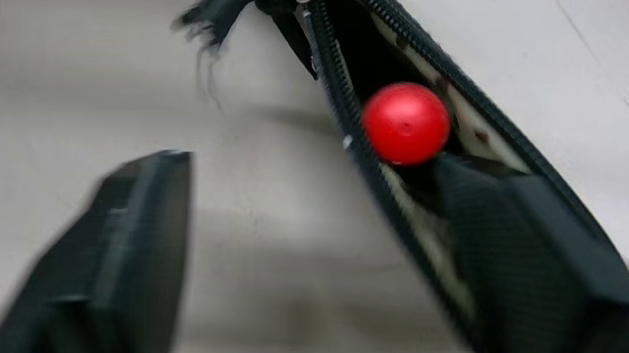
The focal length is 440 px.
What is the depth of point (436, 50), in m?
0.14
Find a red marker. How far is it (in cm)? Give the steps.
Location: (407, 121)
Opposite edges: (388, 86), (425, 159)
Size in pixels = sqrt((425 - 388)^2 + (159 - 86)^2) = 82 px
Real size: about 2.5 cm
Depth = focal length * real size / size in pixels = 440 * 2.5 / 82 = 13.4 cm
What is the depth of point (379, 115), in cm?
12.9
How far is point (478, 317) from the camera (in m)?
0.08
